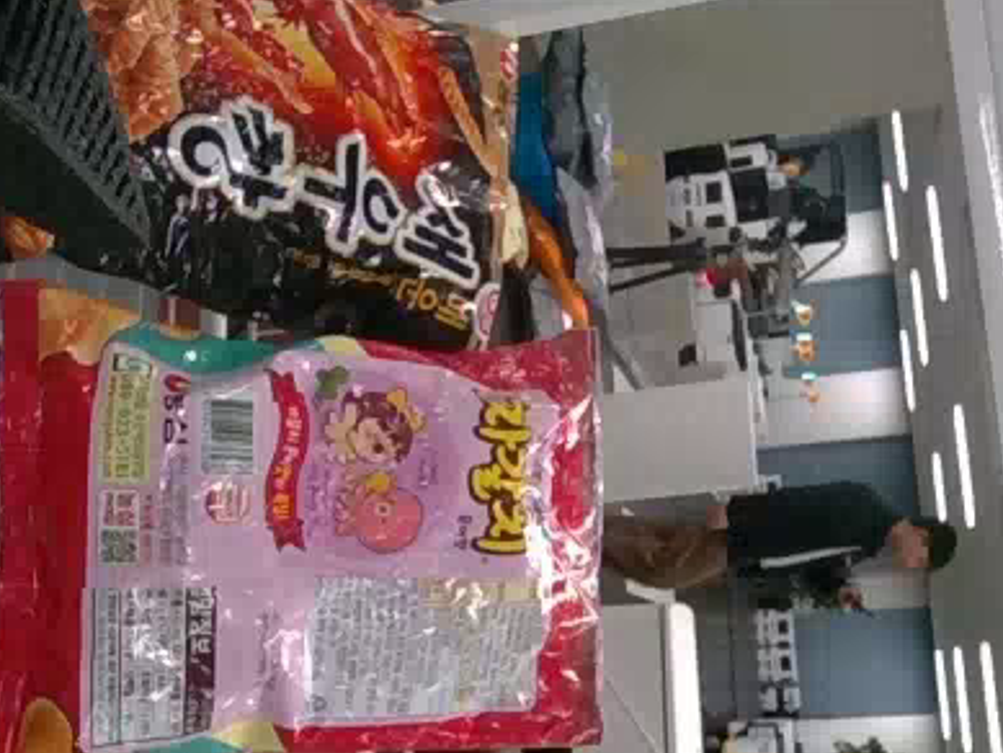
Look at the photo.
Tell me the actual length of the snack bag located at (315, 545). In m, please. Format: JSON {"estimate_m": 0.227}
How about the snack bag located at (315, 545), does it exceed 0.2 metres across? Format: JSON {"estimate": false}
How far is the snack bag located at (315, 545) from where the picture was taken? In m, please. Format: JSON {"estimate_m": 0.366}
